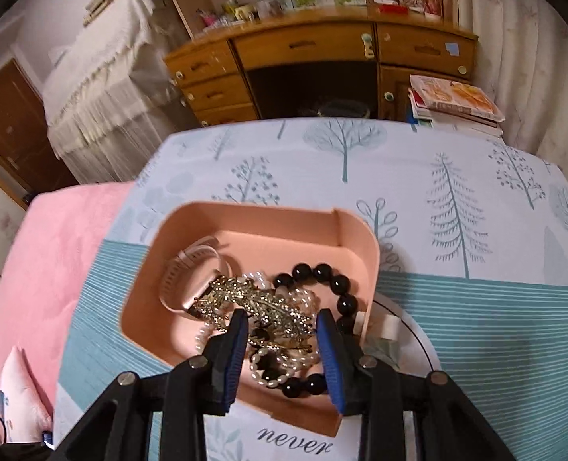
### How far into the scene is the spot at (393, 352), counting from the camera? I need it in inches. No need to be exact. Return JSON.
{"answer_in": 6}

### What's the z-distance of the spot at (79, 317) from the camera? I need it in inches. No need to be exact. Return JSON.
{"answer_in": 9}

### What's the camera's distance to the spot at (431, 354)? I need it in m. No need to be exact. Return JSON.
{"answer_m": 0.13}

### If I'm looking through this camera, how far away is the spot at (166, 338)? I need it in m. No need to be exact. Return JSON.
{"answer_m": 0.18}

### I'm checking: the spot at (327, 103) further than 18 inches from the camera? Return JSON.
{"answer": true}

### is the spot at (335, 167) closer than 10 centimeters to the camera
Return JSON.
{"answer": false}

